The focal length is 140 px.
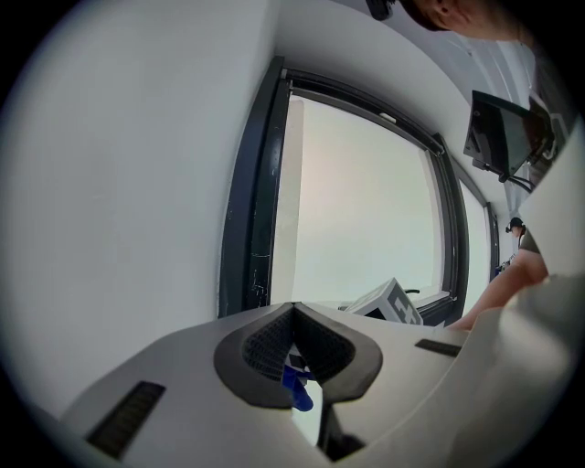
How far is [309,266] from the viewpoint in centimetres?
33.5

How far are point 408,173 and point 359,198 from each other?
34.4 centimetres

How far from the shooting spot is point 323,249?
0.347m

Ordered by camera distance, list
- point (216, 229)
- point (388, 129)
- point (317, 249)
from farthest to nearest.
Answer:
1. point (388, 129)
2. point (317, 249)
3. point (216, 229)

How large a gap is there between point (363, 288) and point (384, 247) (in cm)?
14.7

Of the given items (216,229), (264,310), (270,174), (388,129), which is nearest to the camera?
(264,310)

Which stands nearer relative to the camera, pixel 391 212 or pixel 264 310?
pixel 264 310

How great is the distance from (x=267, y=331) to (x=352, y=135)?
0.597 meters

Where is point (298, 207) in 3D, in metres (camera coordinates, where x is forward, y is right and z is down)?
(0.346, 0.014, -0.070)

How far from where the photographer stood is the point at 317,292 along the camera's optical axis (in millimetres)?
332

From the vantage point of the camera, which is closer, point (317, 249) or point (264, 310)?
point (264, 310)

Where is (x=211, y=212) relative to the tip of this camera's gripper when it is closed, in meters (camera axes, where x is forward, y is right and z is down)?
(0.053, -0.113, -0.082)

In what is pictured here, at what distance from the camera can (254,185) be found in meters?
0.230

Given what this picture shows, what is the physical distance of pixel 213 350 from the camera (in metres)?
0.044

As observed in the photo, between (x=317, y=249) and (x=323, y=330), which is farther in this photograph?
(x=317, y=249)

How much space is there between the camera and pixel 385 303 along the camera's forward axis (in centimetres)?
8.9

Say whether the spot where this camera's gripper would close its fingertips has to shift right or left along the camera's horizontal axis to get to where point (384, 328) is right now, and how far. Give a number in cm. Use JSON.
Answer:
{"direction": "right", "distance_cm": 4.2}

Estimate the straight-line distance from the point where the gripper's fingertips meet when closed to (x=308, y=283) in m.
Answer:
0.232

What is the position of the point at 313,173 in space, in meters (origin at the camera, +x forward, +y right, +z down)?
(0.367, 0.057, -0.173)

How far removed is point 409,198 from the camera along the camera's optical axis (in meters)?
0.447

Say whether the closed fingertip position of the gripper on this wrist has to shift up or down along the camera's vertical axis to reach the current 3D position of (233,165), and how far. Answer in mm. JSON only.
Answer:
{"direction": "up", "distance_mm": 169}

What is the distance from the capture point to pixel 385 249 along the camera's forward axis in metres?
0.389

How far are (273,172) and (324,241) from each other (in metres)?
0.209

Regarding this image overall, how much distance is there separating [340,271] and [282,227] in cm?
19.2

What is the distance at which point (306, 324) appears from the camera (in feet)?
0.280

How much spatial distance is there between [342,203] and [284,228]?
0.182 metres

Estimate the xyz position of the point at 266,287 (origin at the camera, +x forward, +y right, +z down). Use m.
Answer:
(0.228, -0.045, 0.092)
